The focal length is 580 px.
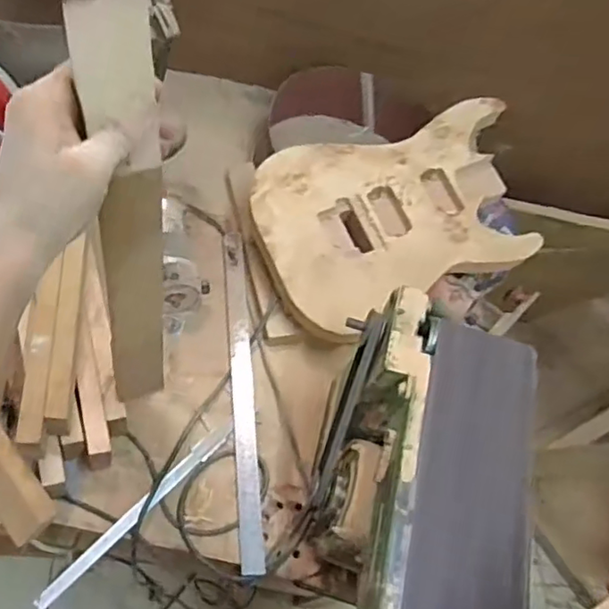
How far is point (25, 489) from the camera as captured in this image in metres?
0.62

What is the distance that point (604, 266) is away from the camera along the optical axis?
1273 millimetres

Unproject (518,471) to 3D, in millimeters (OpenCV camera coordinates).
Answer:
(184, 158, 574)

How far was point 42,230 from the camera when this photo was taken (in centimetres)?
31.5

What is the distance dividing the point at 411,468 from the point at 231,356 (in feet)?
1.22

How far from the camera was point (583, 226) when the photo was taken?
1.27 meters

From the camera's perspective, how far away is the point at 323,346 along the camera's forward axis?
2.819 feet

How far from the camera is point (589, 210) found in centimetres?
162.5

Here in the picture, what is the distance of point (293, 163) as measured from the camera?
35.46 inches

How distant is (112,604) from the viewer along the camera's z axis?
1187mm

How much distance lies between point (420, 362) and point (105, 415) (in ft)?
1.27

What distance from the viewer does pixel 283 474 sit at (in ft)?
2.58

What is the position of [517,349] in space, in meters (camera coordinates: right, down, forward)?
(0.201, 0.052, 0.643)

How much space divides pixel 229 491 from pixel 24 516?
263 millimetres

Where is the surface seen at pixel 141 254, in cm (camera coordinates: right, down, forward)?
(-14.0, -3.9, 47.1)

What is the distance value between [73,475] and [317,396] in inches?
14.10
